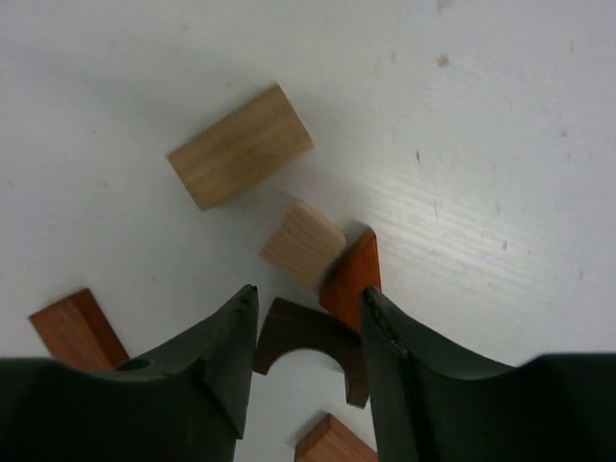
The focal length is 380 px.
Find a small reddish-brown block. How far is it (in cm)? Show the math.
Pixel: (358, 271)
Opposite edges: (337, 316), (376, 238)
Apparent size = √((376 − 337)² + (316 − 238)²) = 87 px
Physical size ≈ 4.0 cm
Distance = focal length × physical size ÷ apparent size = 380 × 4.0 ÷ 87 = 17.5 cm
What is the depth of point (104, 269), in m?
0.205
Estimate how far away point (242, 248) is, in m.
0.200
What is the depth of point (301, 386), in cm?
21.0
